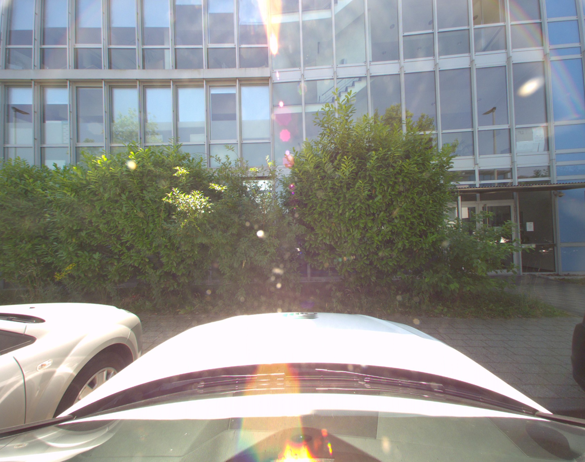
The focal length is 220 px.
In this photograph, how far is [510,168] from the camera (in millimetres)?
7672

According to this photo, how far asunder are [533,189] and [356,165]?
776cm

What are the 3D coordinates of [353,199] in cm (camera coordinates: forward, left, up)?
(363, -94, 49)

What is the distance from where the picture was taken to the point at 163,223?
3858mm

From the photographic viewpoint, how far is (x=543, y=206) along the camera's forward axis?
25.5 ft

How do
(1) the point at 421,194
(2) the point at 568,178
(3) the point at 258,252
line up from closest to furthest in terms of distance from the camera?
(3) the point at 258,252, (1) the point at 421,194, (2) the point at 568,178

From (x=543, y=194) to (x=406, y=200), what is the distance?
7918mm

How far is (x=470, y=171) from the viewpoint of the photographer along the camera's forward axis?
8.08m

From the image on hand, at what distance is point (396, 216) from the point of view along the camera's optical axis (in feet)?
12.5

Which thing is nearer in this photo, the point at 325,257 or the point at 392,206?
the point at 392,206

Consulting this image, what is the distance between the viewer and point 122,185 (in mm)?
3888

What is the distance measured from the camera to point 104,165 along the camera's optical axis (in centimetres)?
389

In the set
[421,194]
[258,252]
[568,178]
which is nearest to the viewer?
[258,252]

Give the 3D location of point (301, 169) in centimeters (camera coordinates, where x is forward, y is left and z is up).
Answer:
(391, -9, 107)

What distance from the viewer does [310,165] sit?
378 cm

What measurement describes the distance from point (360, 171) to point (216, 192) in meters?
3.32

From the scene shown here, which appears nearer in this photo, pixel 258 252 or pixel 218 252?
pixel 258 252

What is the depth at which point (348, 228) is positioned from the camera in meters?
3.83

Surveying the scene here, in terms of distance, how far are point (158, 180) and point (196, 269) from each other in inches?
70.8

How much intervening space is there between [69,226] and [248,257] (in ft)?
11.9

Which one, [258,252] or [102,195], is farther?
[102,195]

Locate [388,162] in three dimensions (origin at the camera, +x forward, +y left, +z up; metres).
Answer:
(3.84, -1.62, 1.16)

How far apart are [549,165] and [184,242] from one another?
1157 cm
